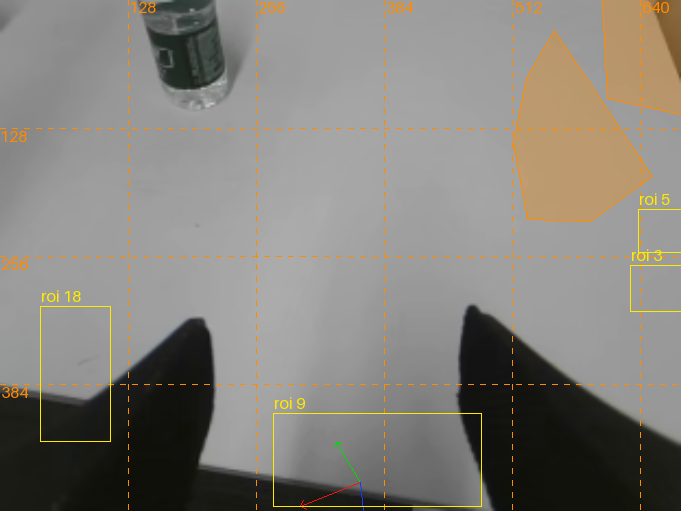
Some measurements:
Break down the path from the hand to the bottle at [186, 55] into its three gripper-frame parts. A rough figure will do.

112 millimetres left, 31 millimetres up and 338 millimetres forward.

